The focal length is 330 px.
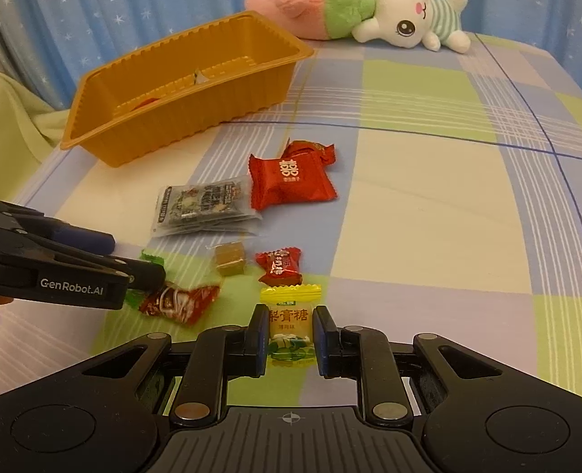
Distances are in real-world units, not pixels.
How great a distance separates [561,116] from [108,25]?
1066 mm

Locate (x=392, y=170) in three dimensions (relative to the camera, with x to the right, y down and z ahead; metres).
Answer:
(0.088, -0.057, 0.281)

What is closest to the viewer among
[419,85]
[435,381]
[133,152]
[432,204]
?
[435,381]

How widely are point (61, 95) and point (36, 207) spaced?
1003 millimetres

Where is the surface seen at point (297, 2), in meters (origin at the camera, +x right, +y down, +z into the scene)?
(0.008, -0.321, 0.384)

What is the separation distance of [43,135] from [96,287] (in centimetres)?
121.2

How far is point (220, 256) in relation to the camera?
0.758 ft

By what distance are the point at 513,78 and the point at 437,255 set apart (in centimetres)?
37.0

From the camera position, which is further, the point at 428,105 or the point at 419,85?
the point at 419,85

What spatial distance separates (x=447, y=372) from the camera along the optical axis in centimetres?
6.8

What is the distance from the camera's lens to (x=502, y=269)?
207 mm

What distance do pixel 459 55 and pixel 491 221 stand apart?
353 mm

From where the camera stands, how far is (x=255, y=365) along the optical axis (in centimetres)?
8.8

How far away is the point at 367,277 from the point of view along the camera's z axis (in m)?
0.220

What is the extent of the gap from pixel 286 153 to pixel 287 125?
68 mm

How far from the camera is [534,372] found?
157mm

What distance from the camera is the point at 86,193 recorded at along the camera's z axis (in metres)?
0.315

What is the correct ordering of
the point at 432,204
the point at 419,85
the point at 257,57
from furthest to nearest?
1. the point at 257,57
2. the point at 419,85
3. the point at 432,204

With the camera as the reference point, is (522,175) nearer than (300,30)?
Yes

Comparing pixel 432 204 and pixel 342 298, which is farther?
pixel 432 204

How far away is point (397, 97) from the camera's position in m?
0.355

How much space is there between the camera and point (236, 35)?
1.401ft

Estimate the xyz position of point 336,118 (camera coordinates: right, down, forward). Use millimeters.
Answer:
(48, -124, 338)
